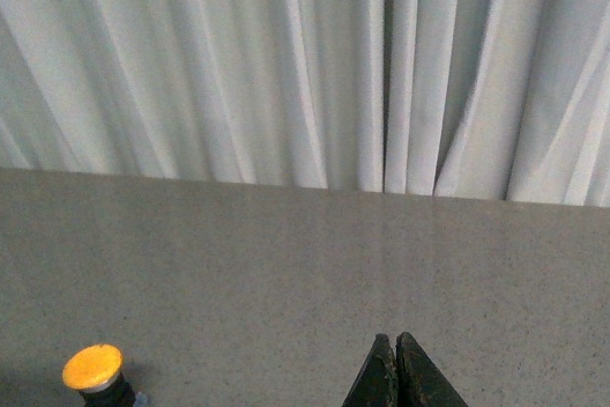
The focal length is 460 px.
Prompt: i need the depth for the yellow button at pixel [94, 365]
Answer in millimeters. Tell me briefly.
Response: From the lens, the yellow button at pixel [94, 365] is about 318 millimeters away.

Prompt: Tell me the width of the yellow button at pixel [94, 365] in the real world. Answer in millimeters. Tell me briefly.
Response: In reality, the yellow button at pixel [94, 365] is 38 millimeters wide.

